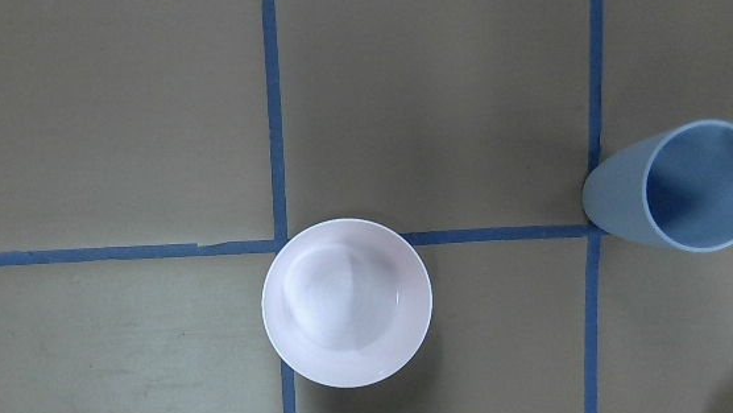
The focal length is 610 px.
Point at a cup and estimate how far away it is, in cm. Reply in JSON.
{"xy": [661, 193], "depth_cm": 45.4}
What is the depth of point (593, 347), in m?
0.48
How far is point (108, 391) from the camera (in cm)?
47.8
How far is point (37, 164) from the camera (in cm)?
45.5
